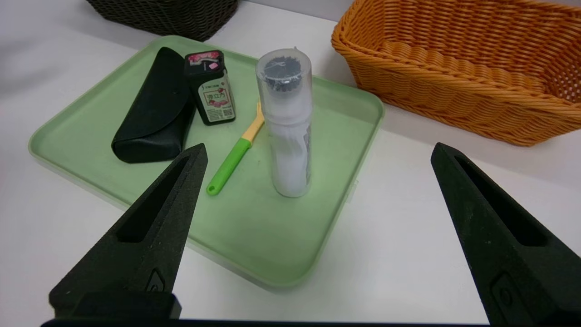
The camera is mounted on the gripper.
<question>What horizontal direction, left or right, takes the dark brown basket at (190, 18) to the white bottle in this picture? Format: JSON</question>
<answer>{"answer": "right"}</answer>
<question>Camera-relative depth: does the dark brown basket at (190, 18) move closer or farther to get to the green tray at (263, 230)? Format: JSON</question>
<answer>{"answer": "closer"}</answer>
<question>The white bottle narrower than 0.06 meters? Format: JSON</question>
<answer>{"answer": true}</answer>
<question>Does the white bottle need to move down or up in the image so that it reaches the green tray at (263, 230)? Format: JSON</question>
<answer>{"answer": "down"}</answer>
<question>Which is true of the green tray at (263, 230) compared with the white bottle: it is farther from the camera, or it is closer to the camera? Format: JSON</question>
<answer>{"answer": "farther"}</answer>
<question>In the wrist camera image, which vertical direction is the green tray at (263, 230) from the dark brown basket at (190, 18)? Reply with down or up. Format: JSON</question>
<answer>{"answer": "down"}</answer>
